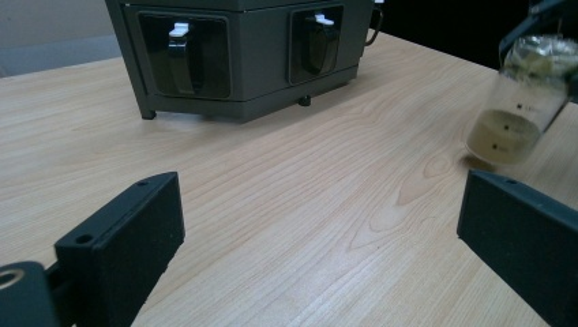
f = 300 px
Guess how far pixel (87,185) is from the lens.
(A) 25.3 cm
(B) 6.0 cm
(C) 15.7 cm
(D) 9.7 cm
Answer: (A)
Say the depth of pixel (286,259).
(A) 72.3 cm
(B) 39.0 cm
(C) 21.1 cm
(D) 134.0 cm
Answer: (C)
Given pixel (360,17) and pixel (218,192), return the one farther from the camera.
(A) pixel (218,192)
(B) pixel (360,17)
Answer: (B)
